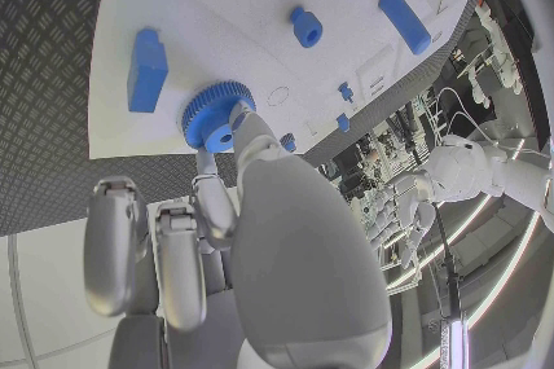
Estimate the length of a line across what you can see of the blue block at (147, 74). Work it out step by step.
Real span ≈ 3.0 cm
Edge pixels: (141, 111), (155, 32)
Apparent span = √((155 - 141)² + (111 - 32)²) = 80 px
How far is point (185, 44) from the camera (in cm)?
7.5
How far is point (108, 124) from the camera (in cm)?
8.9
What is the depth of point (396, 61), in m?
0.177
